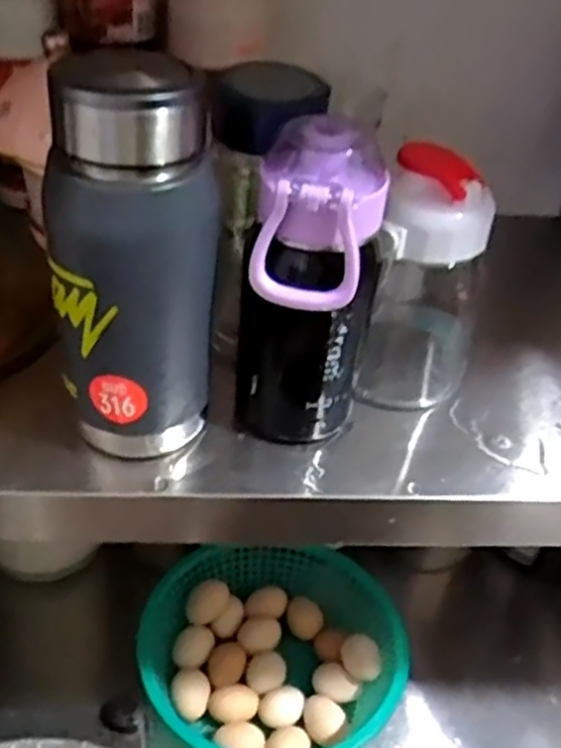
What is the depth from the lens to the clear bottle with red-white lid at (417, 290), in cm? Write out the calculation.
Edges: (450, 148), (403, 409)
Actual size across the view ≈ 17.8 cm
Apparent size = √((450 - 403)² + (409 - 148)²) = 265 px
Focal length ≈ 760 px
Distance = focal length × actual size / apparent size = 760 × 17.8 / 265 = 51.0 cm
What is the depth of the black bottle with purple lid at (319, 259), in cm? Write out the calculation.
Edges: (328, 114), (290, 444)
Actual size across the view ≈ 19.7 cm
Apparent size = √((328 - 290)² + (444 - 114)²) = 332 px
Distance = focal length × actual size / apparent size = 760 × 19.7 / 332 = 45.1 cm
